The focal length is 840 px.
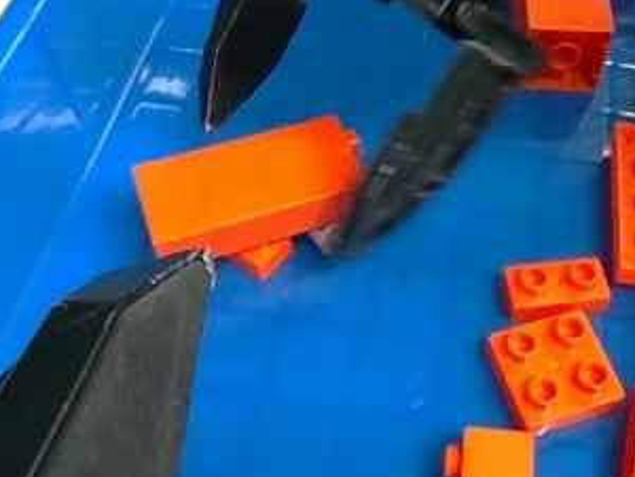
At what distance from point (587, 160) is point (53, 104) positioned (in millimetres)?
169

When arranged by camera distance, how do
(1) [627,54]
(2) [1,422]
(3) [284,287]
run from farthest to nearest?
(1) [627,54], (3) [284,287], (2) [1,422]

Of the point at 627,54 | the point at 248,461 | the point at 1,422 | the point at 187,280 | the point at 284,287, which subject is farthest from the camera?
the point at 627,54

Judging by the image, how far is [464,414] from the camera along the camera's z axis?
0.224 meters

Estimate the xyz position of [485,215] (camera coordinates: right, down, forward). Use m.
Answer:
(0.053, -0.007, 0.261)

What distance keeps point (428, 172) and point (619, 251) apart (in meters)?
0.066

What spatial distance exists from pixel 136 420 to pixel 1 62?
17.9 cm

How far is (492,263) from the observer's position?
0.251 metres

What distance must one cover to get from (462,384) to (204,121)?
117 millimetres

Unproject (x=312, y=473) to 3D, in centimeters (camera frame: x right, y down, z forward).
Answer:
(-0.1, 6.1, 21.9)

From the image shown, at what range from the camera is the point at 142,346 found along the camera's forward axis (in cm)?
8.1

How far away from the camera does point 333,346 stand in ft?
0.785

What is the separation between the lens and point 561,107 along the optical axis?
0.287 m

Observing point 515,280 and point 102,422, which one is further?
point 515,280

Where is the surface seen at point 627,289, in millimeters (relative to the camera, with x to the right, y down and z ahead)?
(93, 15, 241)

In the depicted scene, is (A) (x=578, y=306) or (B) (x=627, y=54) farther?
(B) (x=627, y=54)

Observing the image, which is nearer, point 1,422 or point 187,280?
point 1,422

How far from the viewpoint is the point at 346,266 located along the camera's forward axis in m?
0.254

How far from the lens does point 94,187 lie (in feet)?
0.906

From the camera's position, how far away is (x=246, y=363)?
23.8cm

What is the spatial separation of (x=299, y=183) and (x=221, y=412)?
6.7 cm

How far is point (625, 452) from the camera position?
0.210m

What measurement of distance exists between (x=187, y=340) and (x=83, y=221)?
18.6 centimetres
